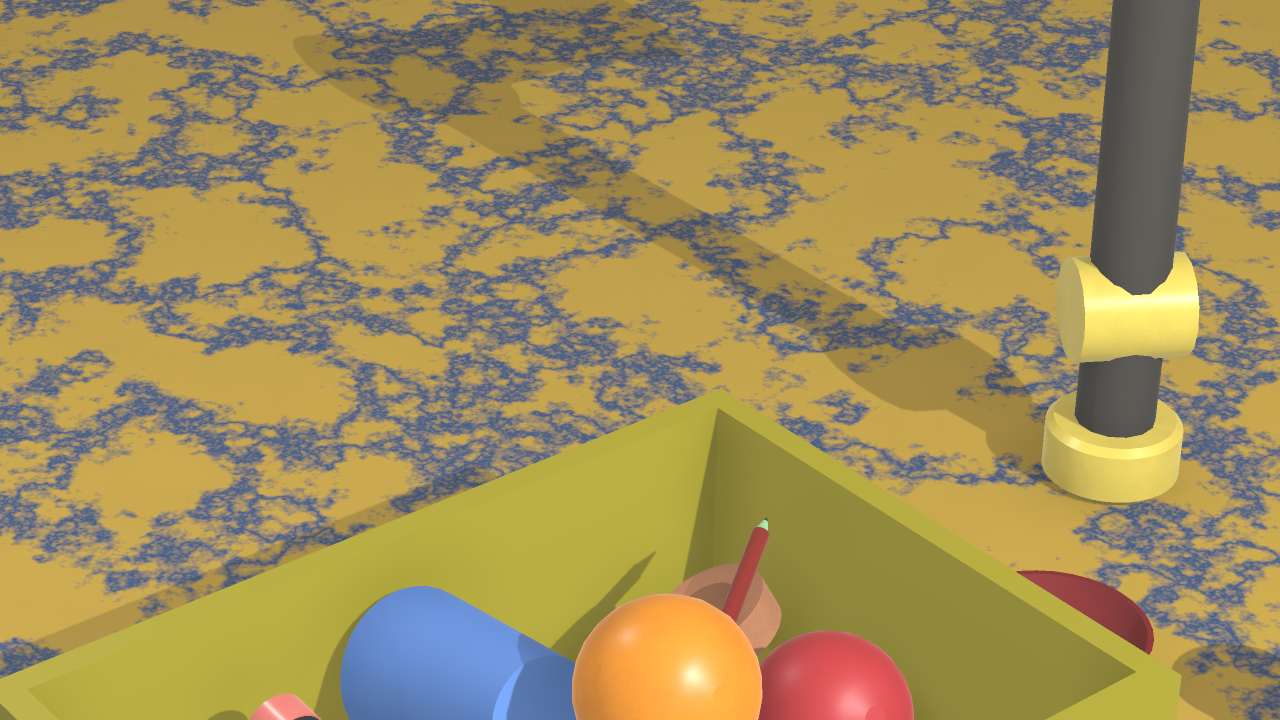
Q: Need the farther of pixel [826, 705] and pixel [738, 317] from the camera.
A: Pixel [738, 317]
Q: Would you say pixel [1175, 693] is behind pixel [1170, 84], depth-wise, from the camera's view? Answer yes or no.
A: No
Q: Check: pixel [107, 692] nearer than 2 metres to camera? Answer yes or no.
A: Yes
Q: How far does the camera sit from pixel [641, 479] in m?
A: Around 1.43 metres
